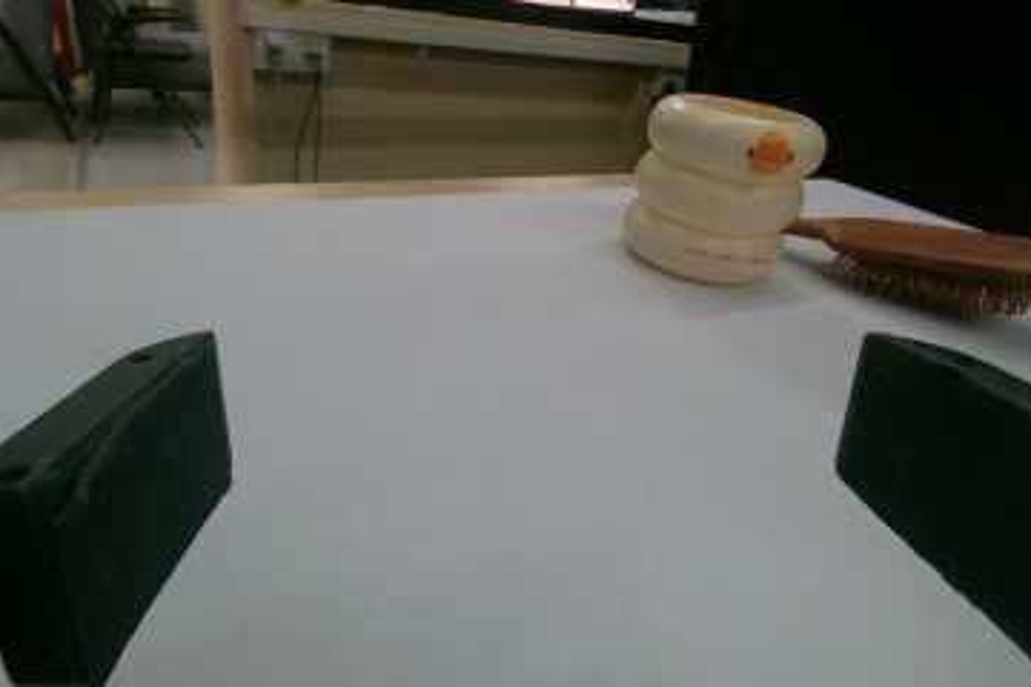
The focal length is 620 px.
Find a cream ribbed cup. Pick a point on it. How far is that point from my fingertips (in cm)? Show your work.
Where the fingertips would meet: pixel (522, 354), depth ≈ 11.2 cm
Cream ribbed cup: pixel (723, 184), depth ≈ 36.0 cm
Ahead = object depth − fingertip depth = 36.0 − 11.2 = 24.8 cm
Right of the fingertips ≈ 13.9 cm
Down from the fingertips ≈ -9.4 cm
Distance = √(ahead² + right² + down²) = √(24.8² + 13.9² + (-9.4)²) = 29.9 cm
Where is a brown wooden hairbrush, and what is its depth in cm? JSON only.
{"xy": [952, 264], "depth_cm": 37.3}
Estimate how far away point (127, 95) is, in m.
3.462
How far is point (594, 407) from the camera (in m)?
0.265
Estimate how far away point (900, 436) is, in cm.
8.5
